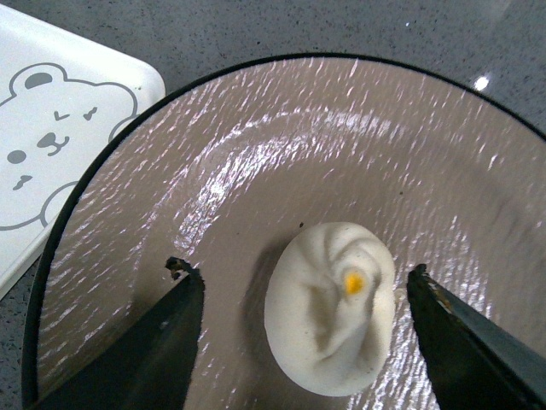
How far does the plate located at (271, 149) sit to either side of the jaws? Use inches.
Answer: 0.4 in to the left
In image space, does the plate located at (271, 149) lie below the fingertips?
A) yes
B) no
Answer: B
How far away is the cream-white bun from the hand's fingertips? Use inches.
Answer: 0.4 in
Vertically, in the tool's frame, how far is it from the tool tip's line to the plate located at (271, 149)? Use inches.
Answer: 0.5 in up
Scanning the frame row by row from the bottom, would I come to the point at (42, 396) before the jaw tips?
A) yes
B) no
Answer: A
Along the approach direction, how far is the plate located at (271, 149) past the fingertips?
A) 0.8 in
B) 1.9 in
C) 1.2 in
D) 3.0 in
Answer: D
